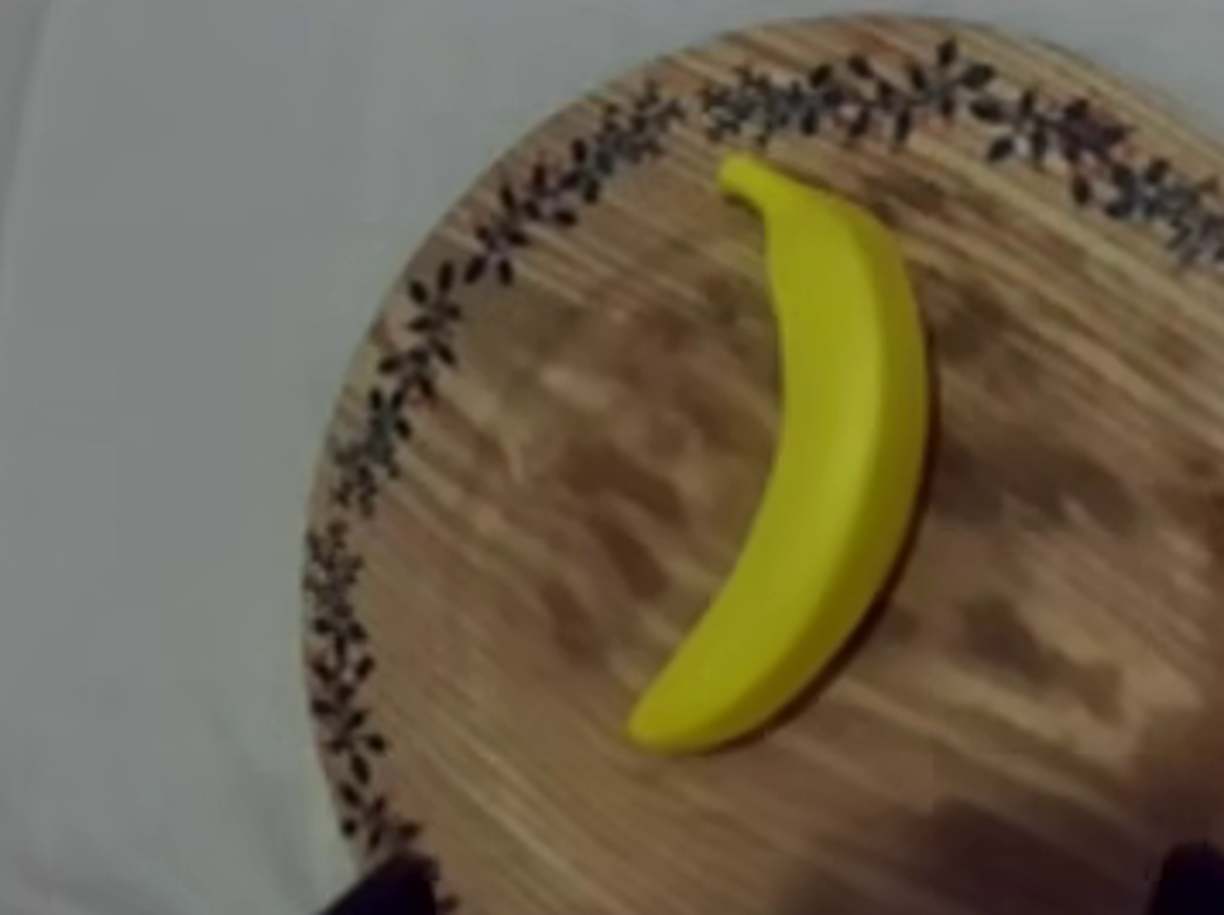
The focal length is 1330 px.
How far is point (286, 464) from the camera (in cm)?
43.2
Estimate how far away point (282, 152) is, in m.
0.432
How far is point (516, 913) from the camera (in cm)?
38.3
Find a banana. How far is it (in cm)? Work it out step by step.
Pixel: (817, 556)
Edges: (753, 728), (841, 201)
Size in the image = √((841 - 753)² + (728 - 201)²) = 534 px
Physical size ≈ 13.9 cm
Depth = focal length · physical size / size in the image = 1330 · 13.9 / 534 = 34.6 cm
